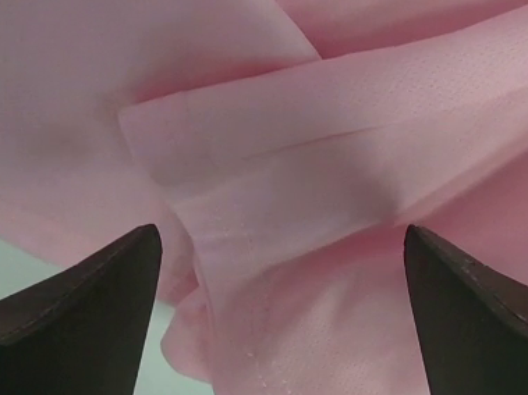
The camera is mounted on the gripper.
How far are the pincers' tips from the cloth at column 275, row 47? (Unit: centimeters) Reply in plain English.
5.1 centimetres, roughly.
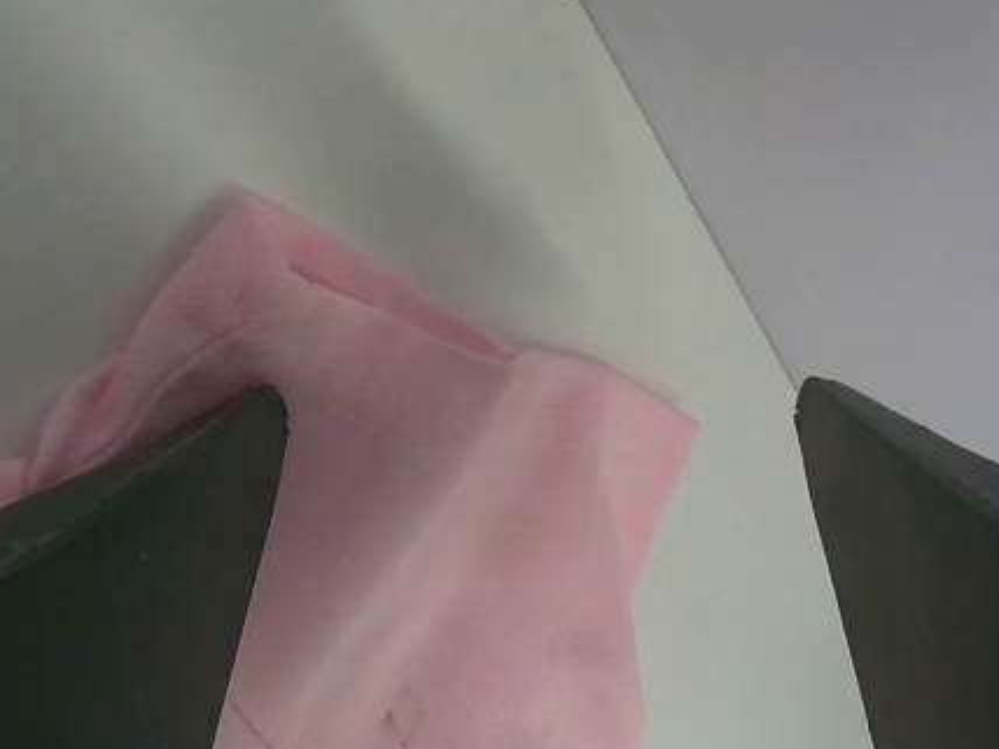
How far are the pincers' tips from the cloth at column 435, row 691? (Unit: centimeters) Reply in plain English.
6.7 centimetres, roughly.
